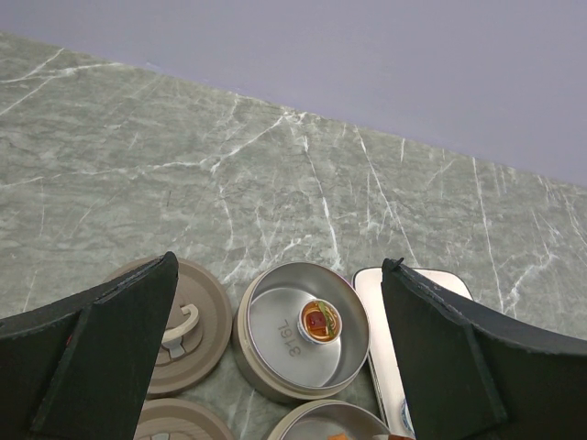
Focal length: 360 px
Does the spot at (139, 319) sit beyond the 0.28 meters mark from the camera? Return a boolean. False
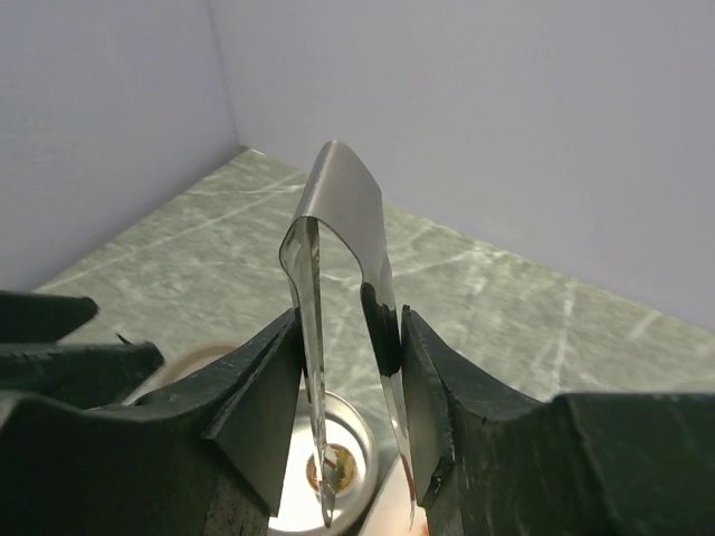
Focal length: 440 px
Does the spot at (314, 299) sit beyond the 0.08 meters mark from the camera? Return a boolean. True
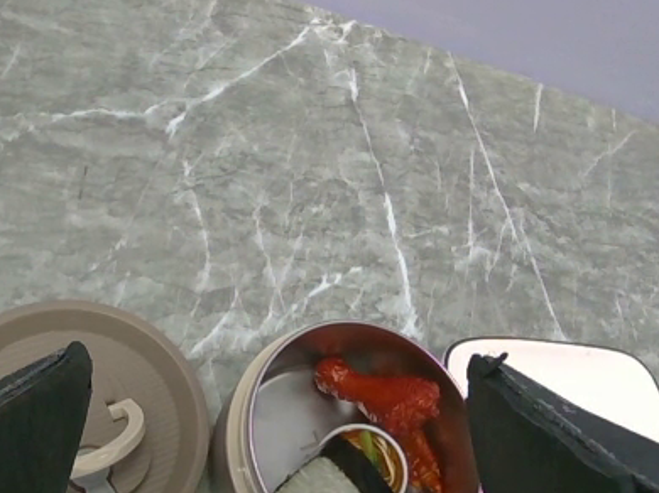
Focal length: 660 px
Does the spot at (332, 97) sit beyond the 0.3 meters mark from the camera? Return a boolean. True
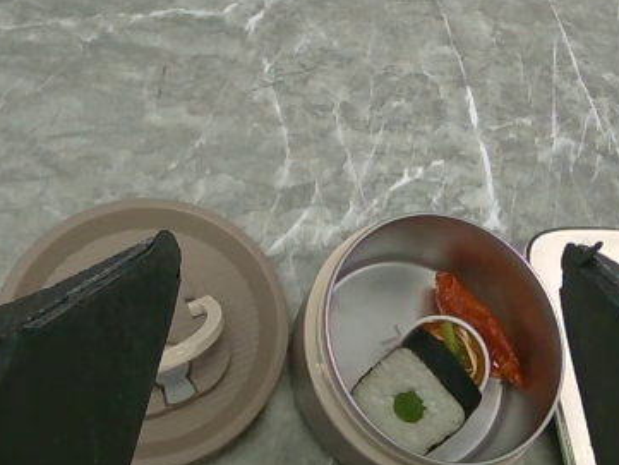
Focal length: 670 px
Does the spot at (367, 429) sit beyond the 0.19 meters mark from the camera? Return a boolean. True
